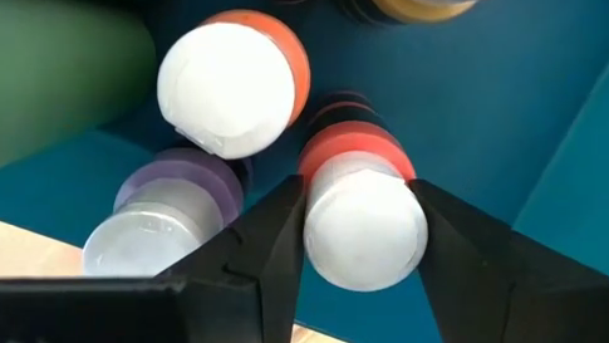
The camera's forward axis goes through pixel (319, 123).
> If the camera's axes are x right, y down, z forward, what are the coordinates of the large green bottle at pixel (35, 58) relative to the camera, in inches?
-2.4, -0.5, 3.4
